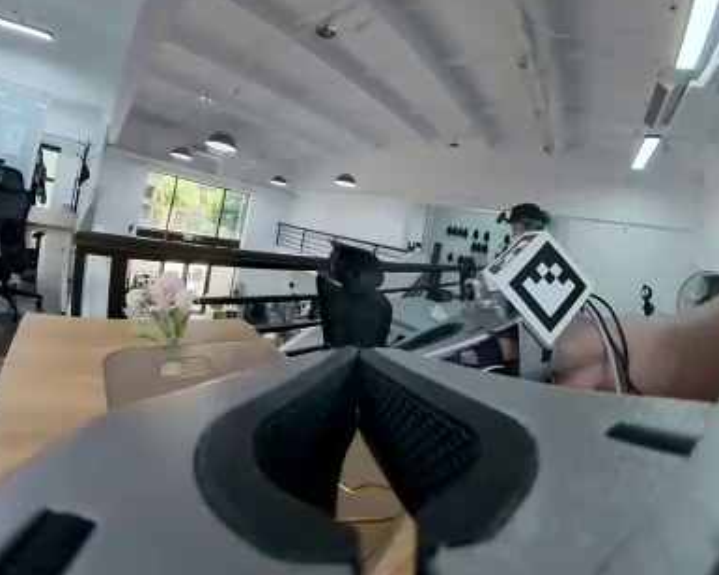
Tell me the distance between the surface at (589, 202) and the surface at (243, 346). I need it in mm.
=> Roughly 5749 mm.
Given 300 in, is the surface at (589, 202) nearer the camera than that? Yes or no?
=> Yes.
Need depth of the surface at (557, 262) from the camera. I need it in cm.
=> That's 19.8 cm.
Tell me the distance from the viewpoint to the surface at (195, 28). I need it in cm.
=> Around 251.2 cm.
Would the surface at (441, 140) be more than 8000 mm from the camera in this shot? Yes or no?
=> No.
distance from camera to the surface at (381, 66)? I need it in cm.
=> Around 334.3 cm.
